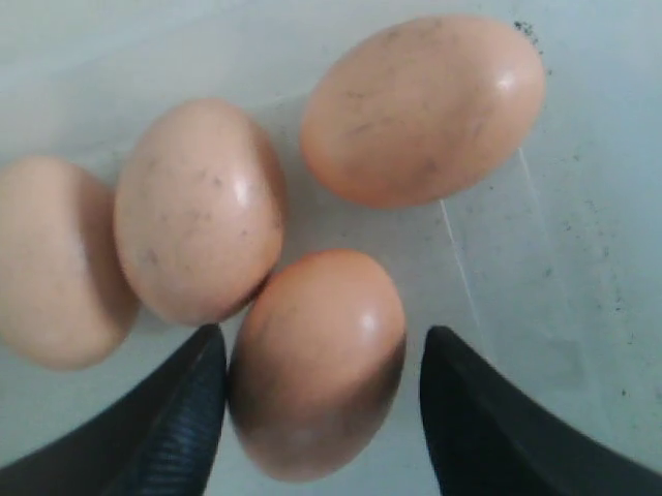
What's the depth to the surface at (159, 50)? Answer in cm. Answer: about 15.9 cm
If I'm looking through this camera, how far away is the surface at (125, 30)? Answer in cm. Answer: about 16.1 cm
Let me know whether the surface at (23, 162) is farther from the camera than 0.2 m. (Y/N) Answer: N
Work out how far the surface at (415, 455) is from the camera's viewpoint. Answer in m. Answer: about 0.148 m
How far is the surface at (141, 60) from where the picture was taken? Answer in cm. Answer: about 16.0 cm
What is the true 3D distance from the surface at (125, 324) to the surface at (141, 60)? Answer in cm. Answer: about 8.3 cm
